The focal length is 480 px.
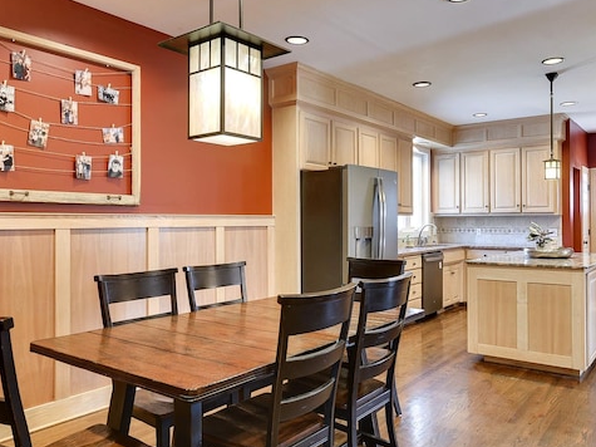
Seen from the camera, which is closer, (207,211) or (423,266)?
(207,211)

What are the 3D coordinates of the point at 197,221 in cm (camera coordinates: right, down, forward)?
(-77, -1, 381)

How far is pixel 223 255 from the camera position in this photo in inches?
159

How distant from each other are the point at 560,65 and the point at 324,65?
2.11 m

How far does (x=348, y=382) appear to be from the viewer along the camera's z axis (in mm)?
2073

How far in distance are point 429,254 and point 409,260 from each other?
0.49 meters

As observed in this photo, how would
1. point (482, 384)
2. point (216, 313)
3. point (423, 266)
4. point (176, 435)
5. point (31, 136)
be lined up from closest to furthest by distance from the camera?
point (176, 435) < point (216, 313) < point (31, 136) < point (482, 384) < point (423, 266)

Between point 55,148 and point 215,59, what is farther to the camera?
point 55,148

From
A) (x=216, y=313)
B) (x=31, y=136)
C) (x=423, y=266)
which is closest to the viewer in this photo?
(x=216, y=313)

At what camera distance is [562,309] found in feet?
11.6

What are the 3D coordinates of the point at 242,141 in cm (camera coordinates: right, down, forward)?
(-22, -33, 196)

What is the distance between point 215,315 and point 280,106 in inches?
101

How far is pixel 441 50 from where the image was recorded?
3874 mm

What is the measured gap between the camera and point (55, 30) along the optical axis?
122 inches

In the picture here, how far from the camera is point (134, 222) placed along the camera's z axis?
3414mm

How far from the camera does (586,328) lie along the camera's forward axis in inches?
137

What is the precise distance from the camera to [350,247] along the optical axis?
4348 mm

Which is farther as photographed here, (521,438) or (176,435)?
(521,438)

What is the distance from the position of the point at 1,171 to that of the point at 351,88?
3.22 meters

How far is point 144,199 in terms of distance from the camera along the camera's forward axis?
11.5 ft

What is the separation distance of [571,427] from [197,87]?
9.06 feet

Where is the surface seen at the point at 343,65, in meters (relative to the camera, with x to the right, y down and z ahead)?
(0.41, -1.41, 4.33)

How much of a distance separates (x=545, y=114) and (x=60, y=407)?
606 cm
